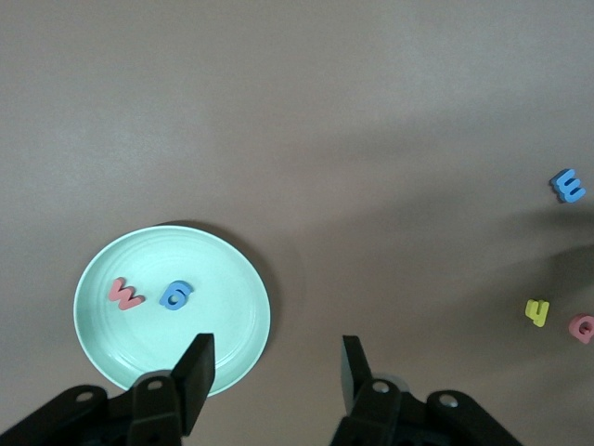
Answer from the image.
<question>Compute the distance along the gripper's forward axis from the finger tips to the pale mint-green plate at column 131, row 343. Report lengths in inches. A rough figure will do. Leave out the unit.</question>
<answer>9</answer>
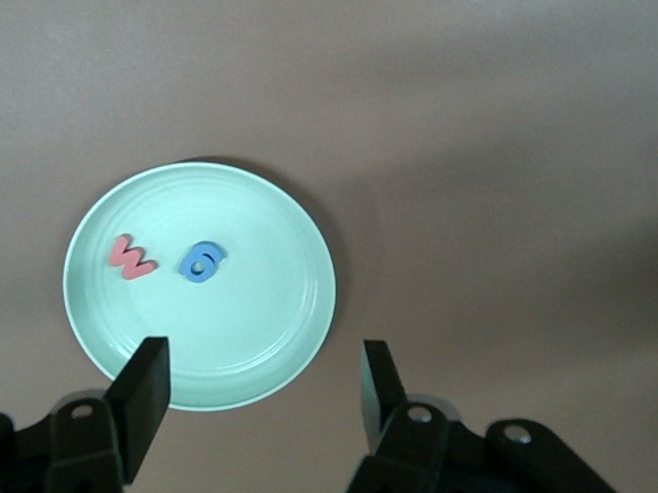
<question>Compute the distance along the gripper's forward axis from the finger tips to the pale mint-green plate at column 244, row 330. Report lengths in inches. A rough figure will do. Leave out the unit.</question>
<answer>9</answer>
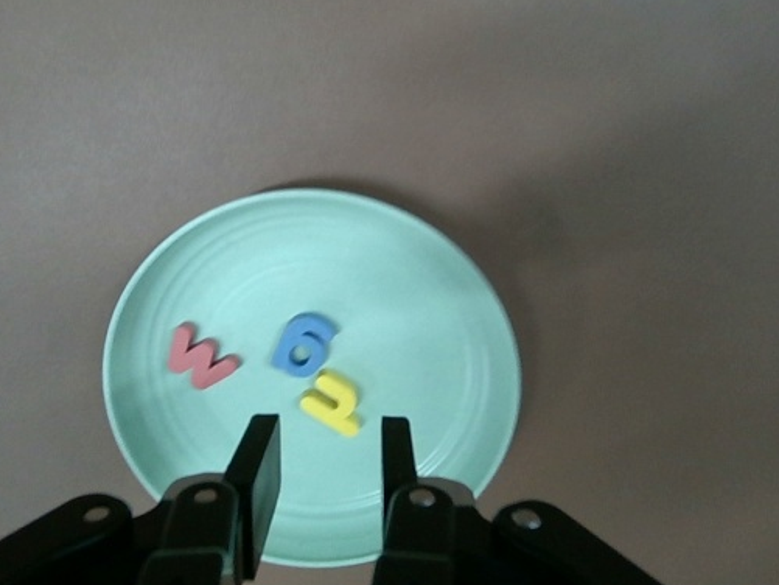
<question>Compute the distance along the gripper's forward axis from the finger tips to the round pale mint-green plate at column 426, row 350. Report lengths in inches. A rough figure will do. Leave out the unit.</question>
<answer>6</answer>
